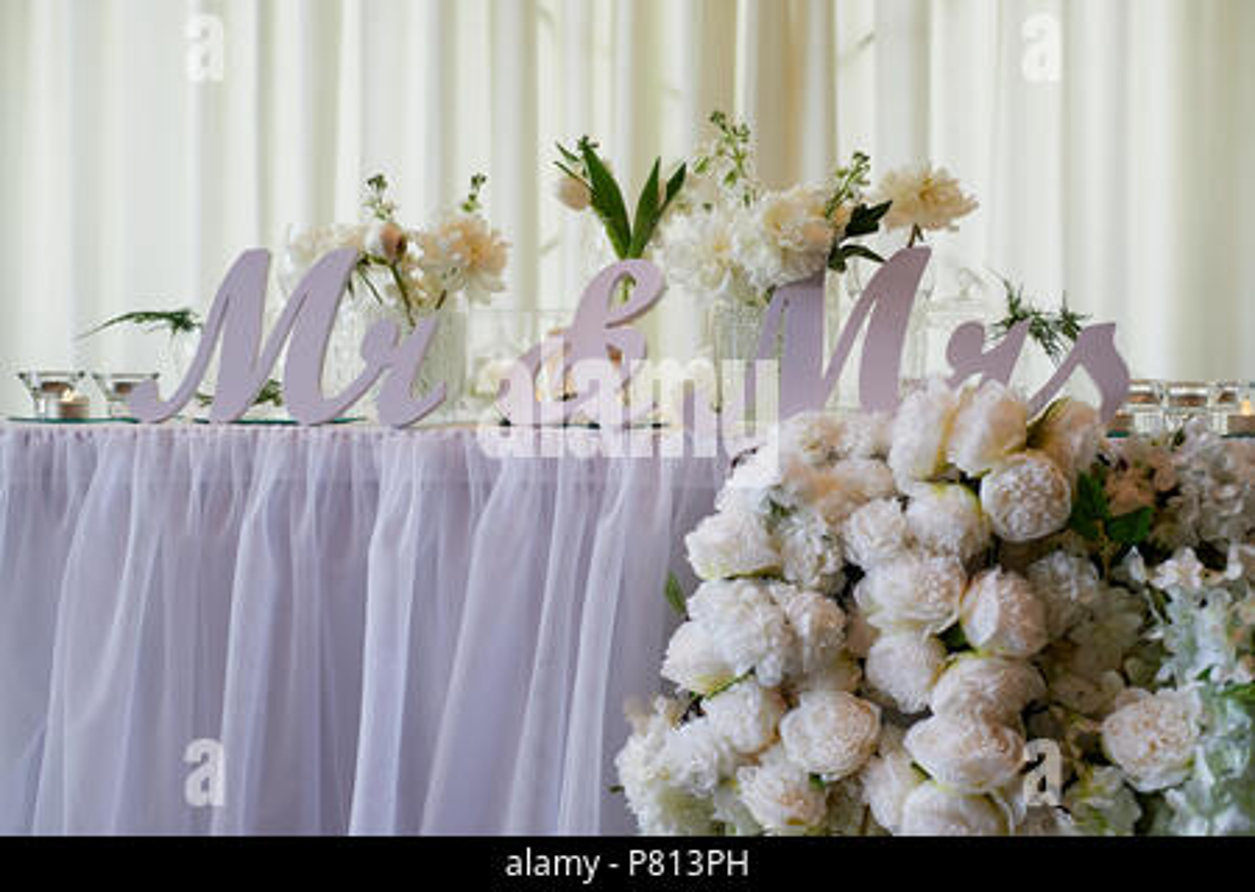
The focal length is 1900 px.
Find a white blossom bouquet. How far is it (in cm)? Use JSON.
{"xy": [408, 255], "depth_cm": 187.6}
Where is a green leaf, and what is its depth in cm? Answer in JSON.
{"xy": [609, 202], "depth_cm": 193.2}
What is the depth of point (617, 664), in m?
1.67
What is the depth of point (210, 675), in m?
1.74
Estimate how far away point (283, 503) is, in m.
1.71
